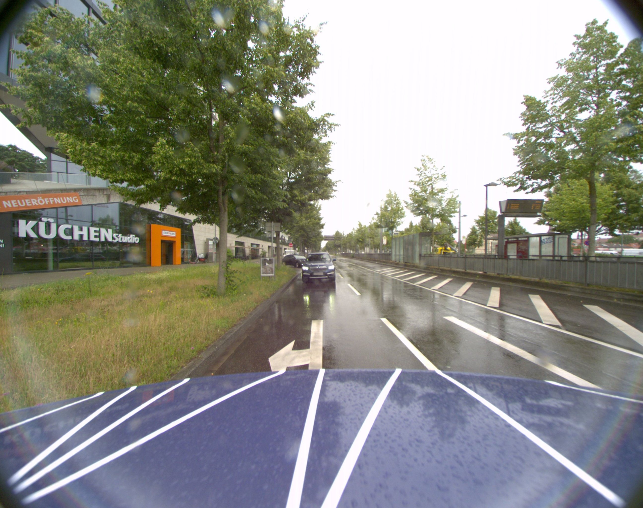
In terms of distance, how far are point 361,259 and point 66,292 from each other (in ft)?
122

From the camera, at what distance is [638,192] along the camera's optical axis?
75.3ft

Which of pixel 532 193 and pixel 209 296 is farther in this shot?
pixel 532 193

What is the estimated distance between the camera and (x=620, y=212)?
26.3 metres

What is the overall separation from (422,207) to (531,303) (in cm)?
1088

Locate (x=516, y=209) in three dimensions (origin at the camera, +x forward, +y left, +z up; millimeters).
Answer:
(10089, -8664, 2102)

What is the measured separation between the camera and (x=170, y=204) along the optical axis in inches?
257

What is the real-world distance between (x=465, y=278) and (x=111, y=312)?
1414 centimetres

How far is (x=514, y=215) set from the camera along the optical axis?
400 inches

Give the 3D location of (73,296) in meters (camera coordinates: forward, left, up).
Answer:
(7.06, 7.80, -1.24)

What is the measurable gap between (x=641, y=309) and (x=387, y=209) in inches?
878

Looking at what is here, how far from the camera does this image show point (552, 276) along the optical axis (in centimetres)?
791

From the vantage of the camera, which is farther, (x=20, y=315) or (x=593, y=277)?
(x=593, y=277)

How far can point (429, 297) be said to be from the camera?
27.2 ft

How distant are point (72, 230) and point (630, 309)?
2593 centimetres

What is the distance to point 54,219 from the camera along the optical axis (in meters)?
13.8

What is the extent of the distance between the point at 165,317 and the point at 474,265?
1332 cm

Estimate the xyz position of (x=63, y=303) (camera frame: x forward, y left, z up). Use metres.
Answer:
(5.95, 6.84, -1.25)

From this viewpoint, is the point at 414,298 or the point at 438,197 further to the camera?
the point at 438,197

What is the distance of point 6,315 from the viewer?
194 inches

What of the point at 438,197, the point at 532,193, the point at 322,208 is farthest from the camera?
the point at 322,208

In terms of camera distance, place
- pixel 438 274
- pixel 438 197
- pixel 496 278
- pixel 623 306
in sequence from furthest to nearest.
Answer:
pixel 438 197
pixel 438 274
pixel 496 278
pixel 623 306

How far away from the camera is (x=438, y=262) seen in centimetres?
1550
